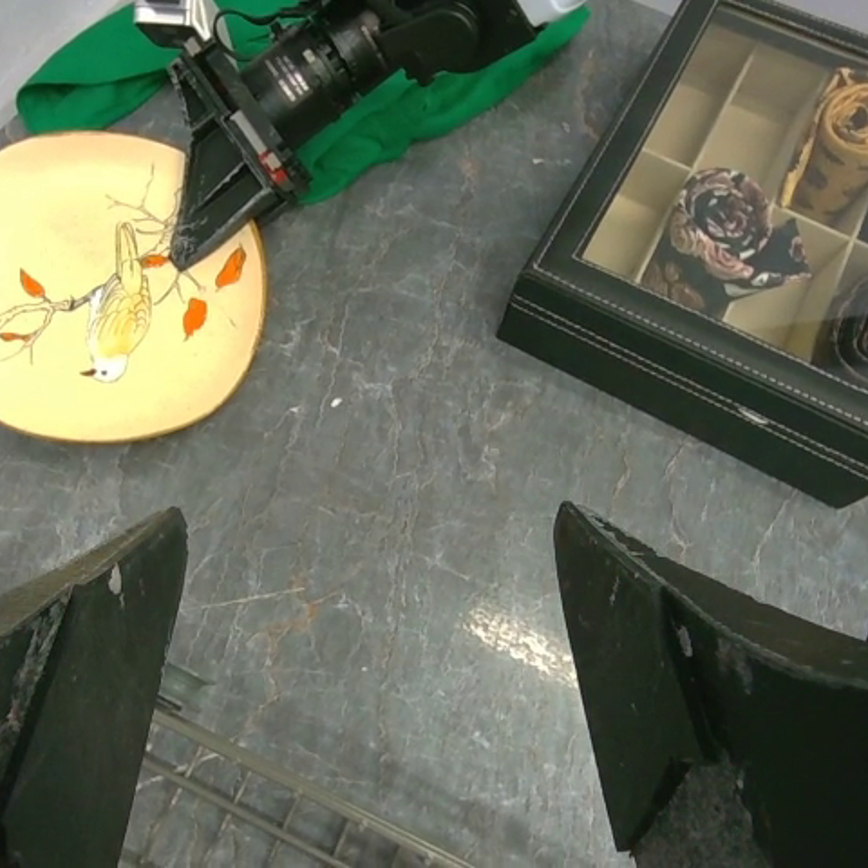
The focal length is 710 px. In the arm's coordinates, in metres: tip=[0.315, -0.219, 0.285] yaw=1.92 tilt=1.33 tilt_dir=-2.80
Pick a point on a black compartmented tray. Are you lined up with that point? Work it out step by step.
Black compartmented tray: pixel (735, 272)
Spot straight below the gripper: (378, 685)
Gap right in the picture ≈ 0.223 m
Gap up in the picture ≈ 0.234 m
Picture right, in the arm's axes = (cos(yaw), sin(yaw)) = (cos(1.92), sin(1.92)) = (-0.342, 0.940)
Picture up, in the arm's axes = (-sin(yaw), cos(yaw)) = (-0.940, -0.342)
Move = gap right × picture right + gap up × picture up = 0.223 × (-0.342, 0.940) + 0.234 × (-0.940, -0.342) = (-0.296, 0.130) m
New position = tip + move = (0.315, -0.219) + (-0.296, 0.130) = (0.019, -0.089) m
Length of the move = √((-0.296)² + 0.130²) = 0.323 m
Lined up (within 0.02 m)? 0.323 ≥ 0.02, so no
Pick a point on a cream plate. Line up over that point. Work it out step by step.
Cream plate: pixel (64, 320)
Spot straight below the gripper: (378, 685)
Gap right in the picture ≈ -0.198 m
Gap up in the picture ≈ 0.218 m
Picture right, in the arm's axes = (cos(yaw), sin(yaw)) = (cos(1.92), sin(1.92)) = (-0.342, 0.940)
Picture up, in the arm's axes = (-sin(yaw), cos(yaw)) = (-0.940, -0.342)
Move = gap right × picture right + gap up × picture up = -0.198 × (-0.342, 0.940) + 0.218 × (-0.940, -0.342) = (-0.137, -0.261) m
New position = tip + move = (0.315, -0.219) + (-0.137, -0.261) = (0.178, -0.480) m
Length of the move = √((-0.137)² + (-0.261)²) = 0.295 m
Lined up before the move (within 0.02 m)? 0.295 ≥ 0.02, so no
